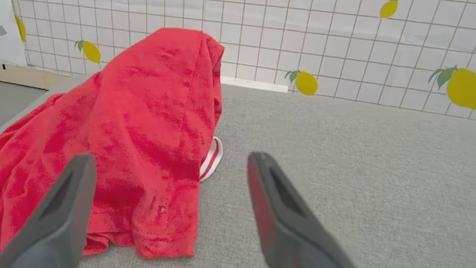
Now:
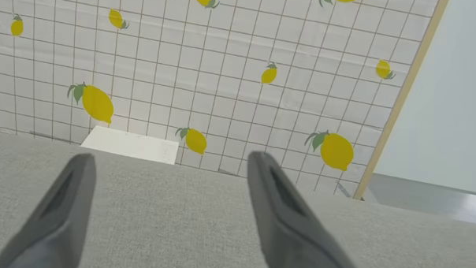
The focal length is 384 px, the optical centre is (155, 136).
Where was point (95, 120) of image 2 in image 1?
hidden
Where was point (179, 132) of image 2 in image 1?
[288, 75]
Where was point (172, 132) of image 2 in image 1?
[281, 75]
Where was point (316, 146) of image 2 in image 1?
[441, 83]
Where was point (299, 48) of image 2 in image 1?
out of view
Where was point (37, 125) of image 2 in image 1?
hidden
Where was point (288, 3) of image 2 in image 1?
out of view
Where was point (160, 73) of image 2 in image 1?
[269, 16]
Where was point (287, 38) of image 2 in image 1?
out of view
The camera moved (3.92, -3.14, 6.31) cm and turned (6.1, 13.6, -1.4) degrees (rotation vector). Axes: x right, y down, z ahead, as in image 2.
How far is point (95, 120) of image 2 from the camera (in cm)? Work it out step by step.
In image 1: hidden, so can't triangulate
Depth ~ 96.8 cm
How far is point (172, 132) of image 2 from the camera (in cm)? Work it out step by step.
In image 1: (281, 75)
Lens distortion: small
Corrected for the turn = (281, 75) rotated by (-6.1, -13.6, 1.4) degrees = (186, 120)
Shift in x = 186 - 172 = 14 px
Pixels from centre = 186 - 155 = 31 px
Depth = (focal length * move right - pixels from centre * move ahead) / shift = (384 * 3.92 - 31 * 6.31) / 14 = (1505.28 - 195.61) / 14 = 1309.67 / 14 = 93.5 cm
